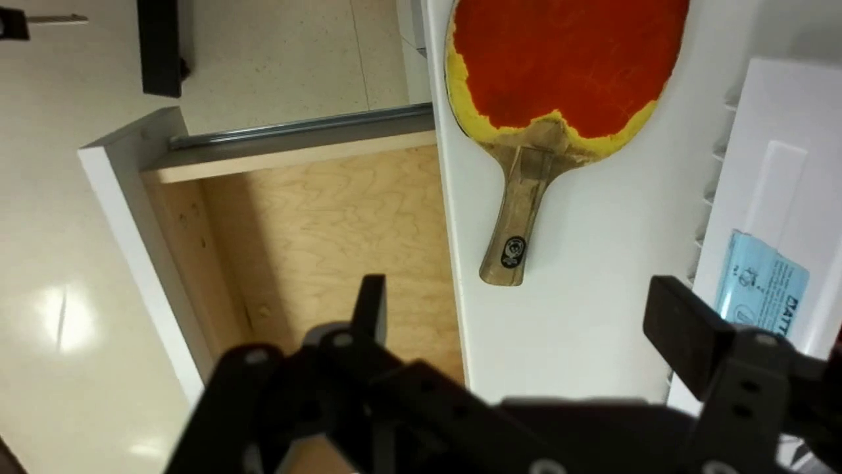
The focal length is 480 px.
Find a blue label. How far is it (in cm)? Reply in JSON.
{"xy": [759, 279], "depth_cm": 28.0}
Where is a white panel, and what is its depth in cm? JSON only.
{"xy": [782, 172], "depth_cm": 26.1}
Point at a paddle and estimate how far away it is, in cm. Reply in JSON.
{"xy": [546, 124], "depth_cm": 30.9}
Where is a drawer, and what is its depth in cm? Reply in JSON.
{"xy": [343, 217], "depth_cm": 51.4}
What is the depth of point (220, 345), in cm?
47.5
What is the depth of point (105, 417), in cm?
140.8
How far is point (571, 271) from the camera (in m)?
0.38
